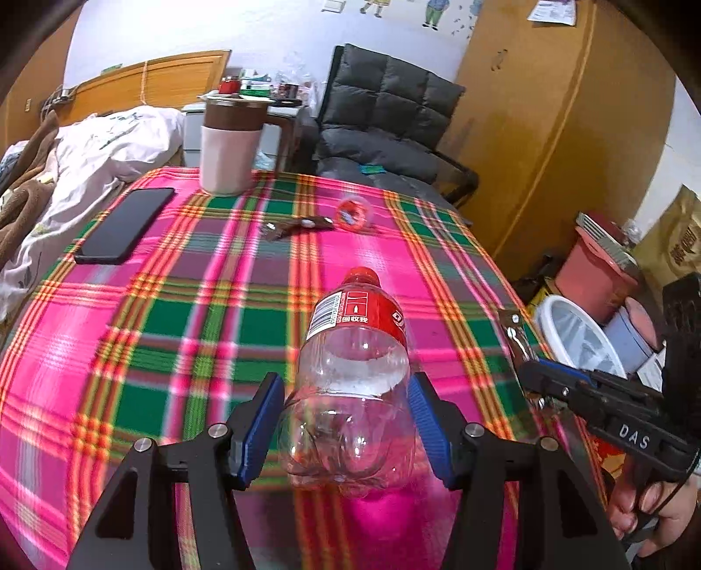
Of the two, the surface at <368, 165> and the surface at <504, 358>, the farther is the surface at <368, 165>.
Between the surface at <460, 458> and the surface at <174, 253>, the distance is 26.6 centimetres.
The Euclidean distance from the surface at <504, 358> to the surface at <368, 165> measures 70.5 centimetres.
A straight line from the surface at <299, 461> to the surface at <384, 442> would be 3.5 centimetres long.
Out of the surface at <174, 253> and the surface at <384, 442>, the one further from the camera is the surface at <174, 253>.
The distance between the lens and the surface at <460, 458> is 6.6 centimetres.
